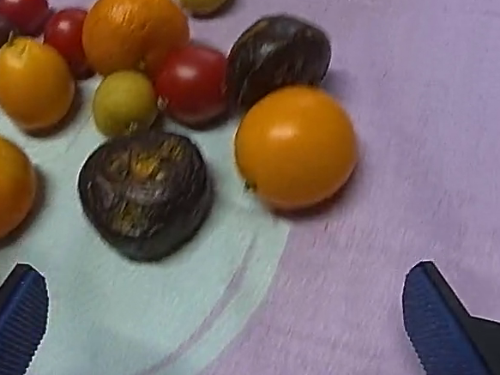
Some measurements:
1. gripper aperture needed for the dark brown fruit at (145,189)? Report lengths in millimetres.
42 mm
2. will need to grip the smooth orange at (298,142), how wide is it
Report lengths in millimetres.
37 mm
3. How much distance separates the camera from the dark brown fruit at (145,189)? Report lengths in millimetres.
163 mm
